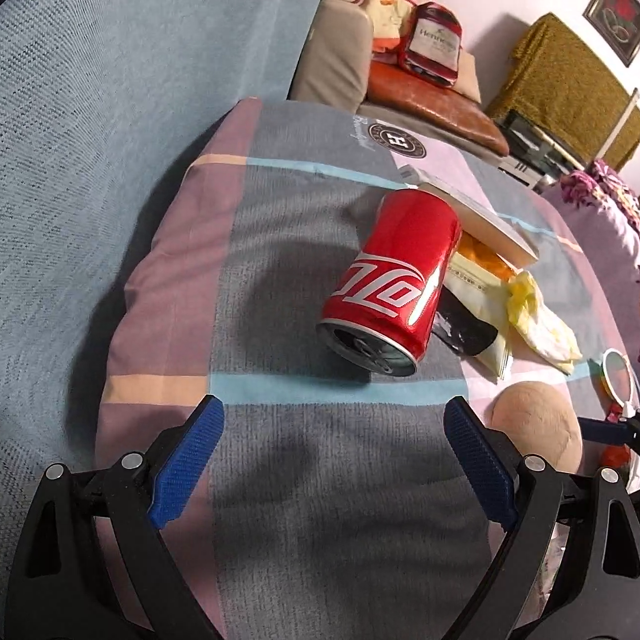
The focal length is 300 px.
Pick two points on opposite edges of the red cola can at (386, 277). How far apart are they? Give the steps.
True span ≈ 4.4 cm
Endpoints: (351, 265), (439, 295)
Apparent span = √((439 − 351)² + (295 − 265)²) = 93 px
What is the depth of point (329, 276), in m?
0.193
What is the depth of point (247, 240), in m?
0.188
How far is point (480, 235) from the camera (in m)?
0.218
